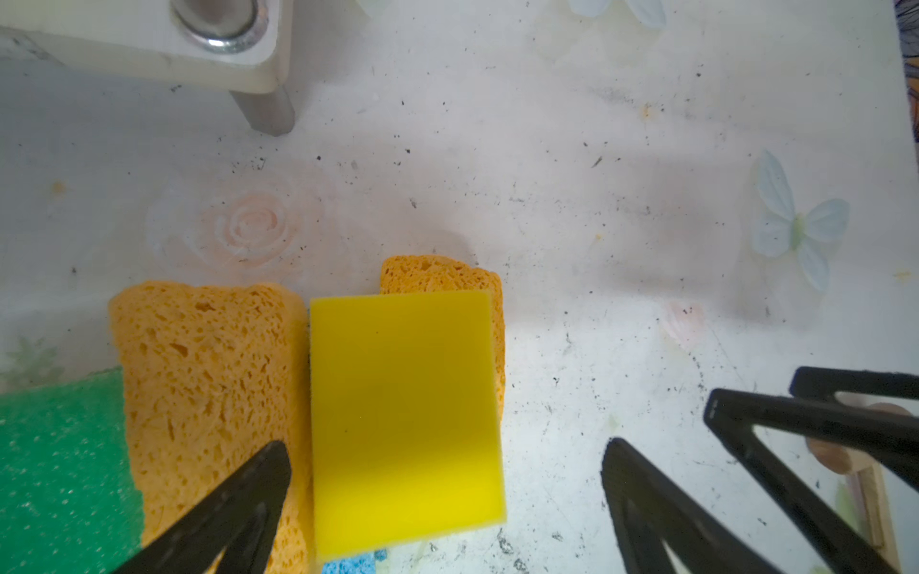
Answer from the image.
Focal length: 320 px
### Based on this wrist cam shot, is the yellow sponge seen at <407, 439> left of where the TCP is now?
Yes.

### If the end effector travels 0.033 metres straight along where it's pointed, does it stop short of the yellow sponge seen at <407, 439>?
No.

